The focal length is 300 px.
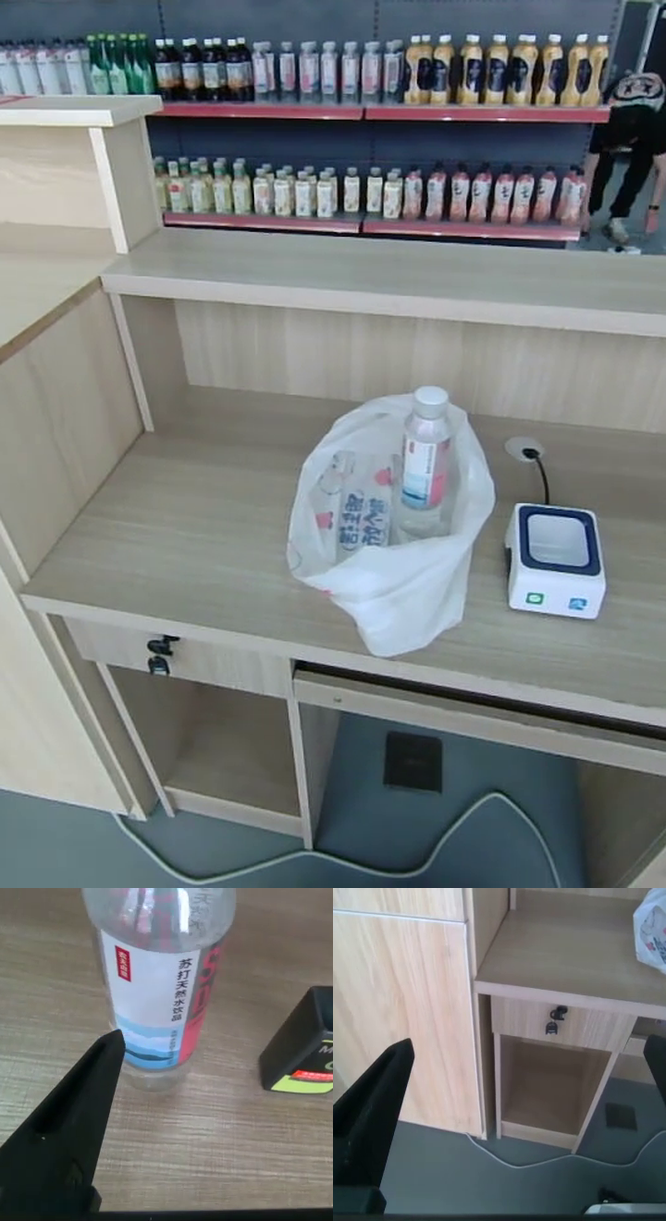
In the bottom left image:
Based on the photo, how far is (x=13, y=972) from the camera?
0.26 m

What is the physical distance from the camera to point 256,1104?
9.00 inches

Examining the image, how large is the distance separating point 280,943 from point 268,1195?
236 millimetres

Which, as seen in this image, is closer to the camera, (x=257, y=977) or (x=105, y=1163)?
(x=105, y=1163)

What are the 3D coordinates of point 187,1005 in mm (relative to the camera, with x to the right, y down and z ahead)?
(10, -23, 139)

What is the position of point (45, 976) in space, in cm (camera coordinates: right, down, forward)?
(-9.4, -6.3, 25.7)

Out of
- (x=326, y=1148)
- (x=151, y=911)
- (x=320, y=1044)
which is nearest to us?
(x=151, y=911)

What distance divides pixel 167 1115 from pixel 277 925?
229 millimetres

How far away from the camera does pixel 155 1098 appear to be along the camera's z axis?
22.7cm

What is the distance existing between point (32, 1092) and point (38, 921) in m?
0.15

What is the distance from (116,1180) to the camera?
0.20 m

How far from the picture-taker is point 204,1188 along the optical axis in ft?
0.67

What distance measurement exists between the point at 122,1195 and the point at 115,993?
132mm

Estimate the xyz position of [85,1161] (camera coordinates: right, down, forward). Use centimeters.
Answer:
(-2.1, 2.9, 8.5)

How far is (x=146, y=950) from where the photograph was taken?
0.11 metres

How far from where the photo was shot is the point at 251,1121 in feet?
0.73

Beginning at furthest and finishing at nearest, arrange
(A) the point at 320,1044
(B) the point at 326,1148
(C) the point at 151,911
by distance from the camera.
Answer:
(B) the point at 326,1148 → (A) the point at 320,1044 → (C) the point at 151,911

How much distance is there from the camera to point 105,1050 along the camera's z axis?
106 millimetres

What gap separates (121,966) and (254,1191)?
0.17 meters

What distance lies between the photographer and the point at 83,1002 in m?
0.25

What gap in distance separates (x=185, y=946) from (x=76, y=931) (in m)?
0.20

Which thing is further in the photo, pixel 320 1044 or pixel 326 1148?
pixel 326 1148

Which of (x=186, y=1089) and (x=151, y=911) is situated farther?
(x=186, y=1089)
